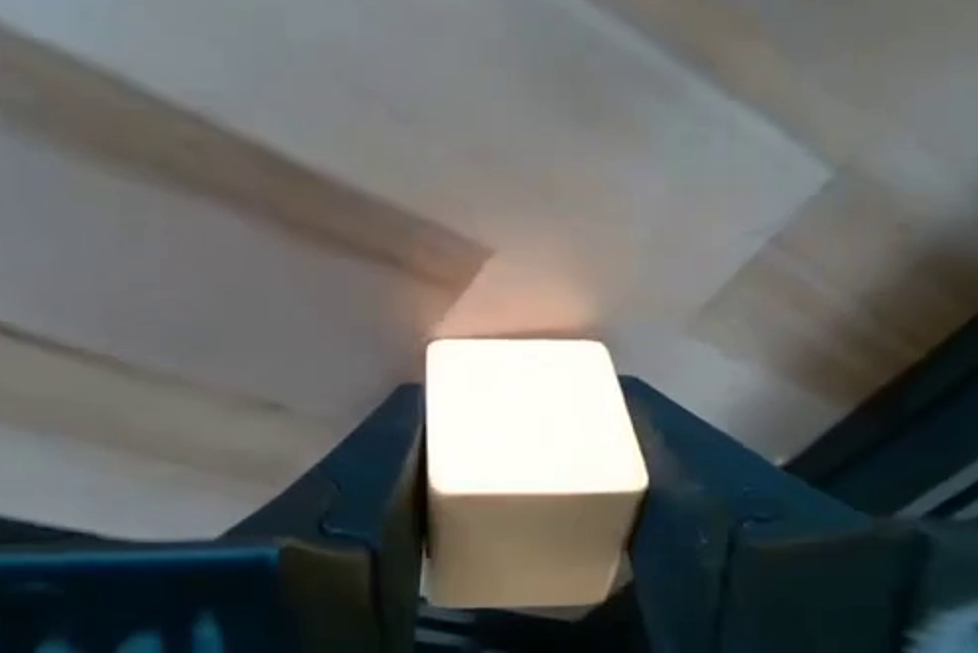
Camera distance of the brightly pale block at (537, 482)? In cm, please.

about 8.3 centimetres

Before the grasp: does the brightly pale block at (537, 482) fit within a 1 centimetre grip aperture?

no

